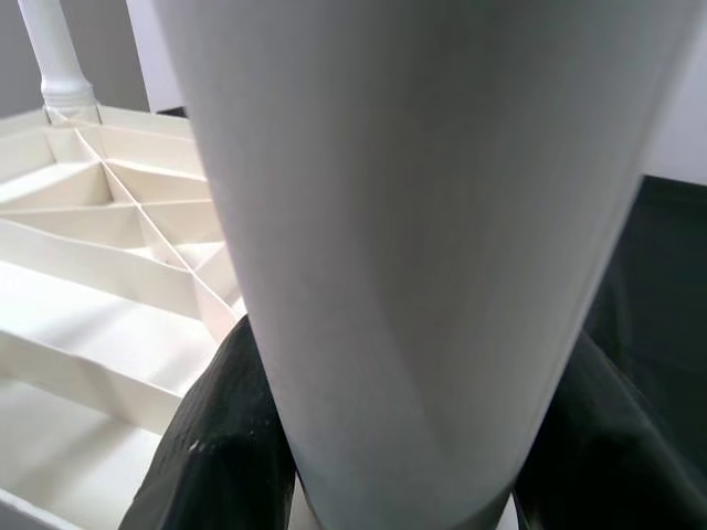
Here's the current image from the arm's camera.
**What distance is pixel (499, 35) from the camera at? Measure in centimeters.**
about 3.7 centimetres

**So how much further back is pixel (520, 469) than pixel (303, 60), then? Measure in centimeters.**
about 2.4 centimetres

**From this vantage point, how far off is pixel (468, 250)? Measure in centimeters.**
about 4.7 centimetres

**Camera-to-pixel (308, 38) range? Measure in centimeters.**
about 3.8 centimetres

